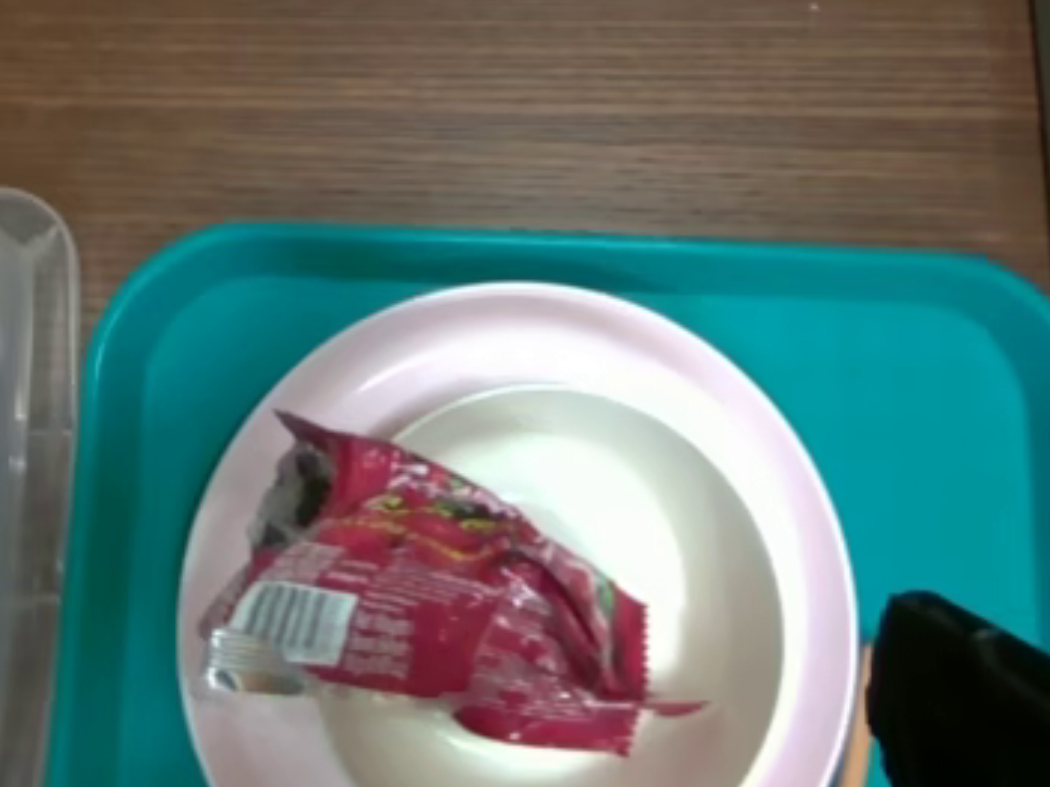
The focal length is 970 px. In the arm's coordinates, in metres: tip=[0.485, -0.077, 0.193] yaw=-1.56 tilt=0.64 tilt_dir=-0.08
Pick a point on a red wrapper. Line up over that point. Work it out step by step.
Red wrapper: at (410, 594)
Where the gripper would land: (375, 539)
Error right in the picture ≈ 0.009 m
Error up in the picture ≈ -0.014 m
Picture right, in the arm's axes = (cos(yaw), sin(yaw)) = (cos(-1.56), sin(-1.56)) = (0.011, -1.000)
Picture up, in the arm's axes = (-sin(yaw), cos(yaw)) = (1.000, 0.011)
Move = error right * picture right + error up * picture up = 0.009 * (0.011, -1.000) + (-0.014) * (1.000, 0.011) = (-0.014, -0.009) m
Goal = tip + move = (0.485, -0.077) + (-0.014, -0.009) = (0.471, -0.086) m
Length of the move = sqrt((-0.014)^2 + (-0.009)^2) = 0.017 m
Lined up to begin with (within 0.02 m)? 0.017 < 0.02, so yes
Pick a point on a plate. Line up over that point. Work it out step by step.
Plate: at (538, 383)
Where the gripper would land: (375, 539)
Error right in the picture ≈ 0.045 m
Error up in the picture ≈ 0.039 m
Picture right, in the arm's axes = (cos(yaw), sin(yaw)) = (cos(-1.56), sin(-1.56)) = (0.011, -1.000)
Picture up, in the arm's axes = (-sin(yaw), cos(yaw)) = (1.000, 0.011)
Move = error right * picture right + error up * picture up = 0.045 * (0.011, -1.000) + 0.039 * (1.000, 0.011) = (0.039, -0.045) m
Goal = tip + move = (0.485, -0.077) + (0.039, -0.045) = (0.524, -0.122) m
Length of the move = sqrt(0.039^2 + (-0.045)^2) = 0.060 m
Lined up to begin with (within 0.02 m)? 0.060 >= 0.02, so no
